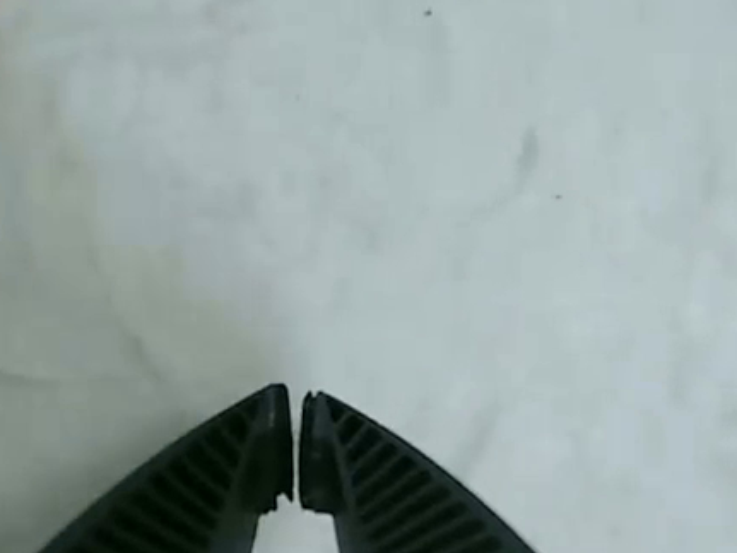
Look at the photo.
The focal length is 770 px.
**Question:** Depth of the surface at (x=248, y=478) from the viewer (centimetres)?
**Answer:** It's roughly 11.2 cm from the lens.

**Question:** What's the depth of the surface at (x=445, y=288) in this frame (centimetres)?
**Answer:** It's roughly 16.6 cm from the lens.

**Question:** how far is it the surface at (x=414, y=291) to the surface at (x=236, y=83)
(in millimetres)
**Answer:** It's about 56 mm.

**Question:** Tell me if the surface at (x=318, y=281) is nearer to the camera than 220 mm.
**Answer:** yes

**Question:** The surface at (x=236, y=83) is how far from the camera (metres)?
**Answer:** Its depth is about 0.158 m.

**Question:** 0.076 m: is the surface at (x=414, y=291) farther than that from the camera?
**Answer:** yes

